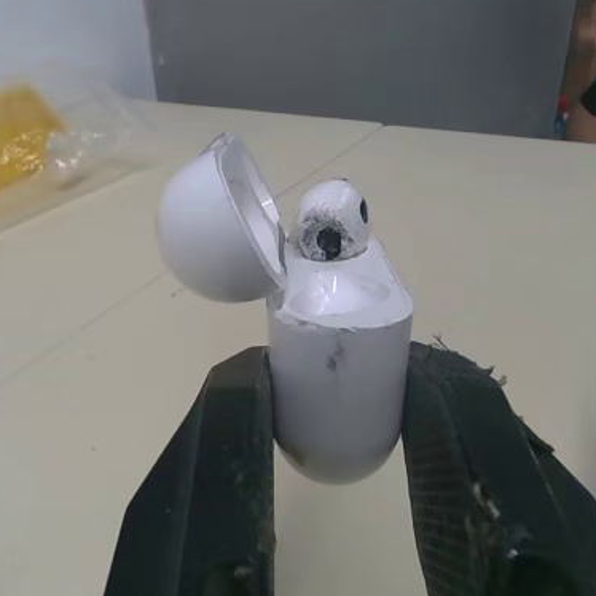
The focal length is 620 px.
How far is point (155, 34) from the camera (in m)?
0.859
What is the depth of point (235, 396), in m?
0.077
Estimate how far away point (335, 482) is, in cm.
9.0
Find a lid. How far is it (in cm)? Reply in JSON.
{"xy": [219, 223], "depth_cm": 7.8}
